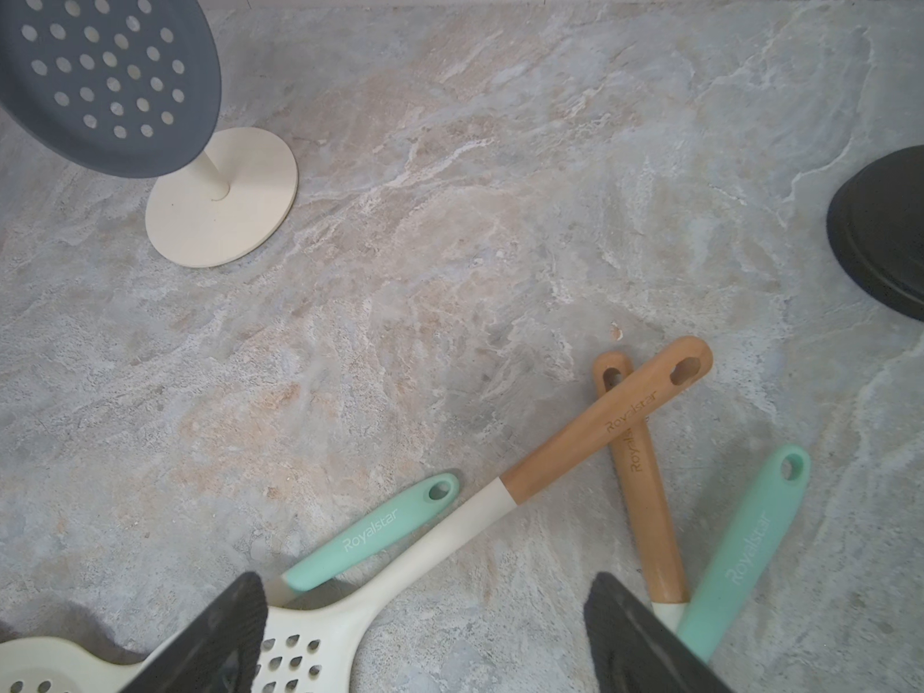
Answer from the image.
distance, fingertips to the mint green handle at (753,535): 0.184 meters.
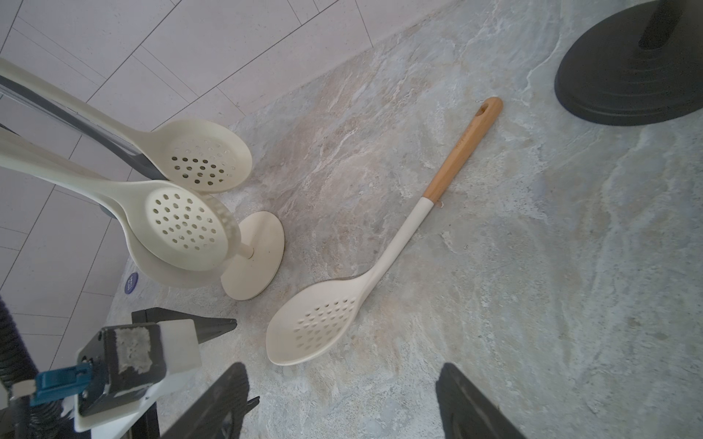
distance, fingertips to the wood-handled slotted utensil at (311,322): 0.204 meters.
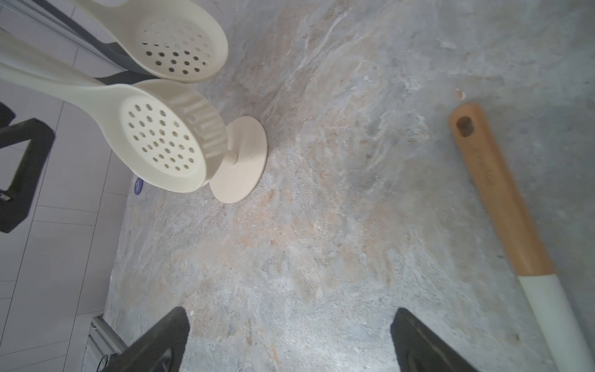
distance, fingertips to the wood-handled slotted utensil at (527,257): 0.165 meters.
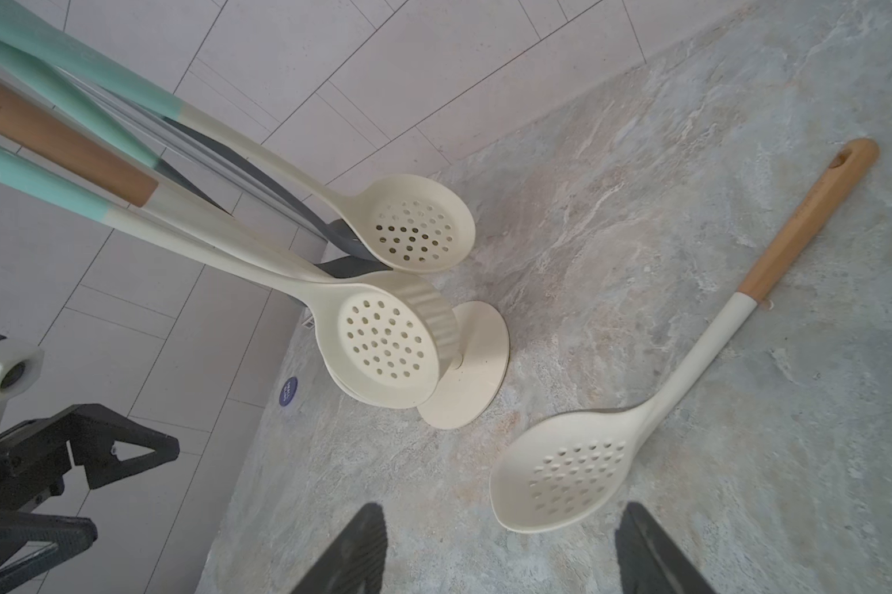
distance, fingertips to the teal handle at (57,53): 0.311 meters.
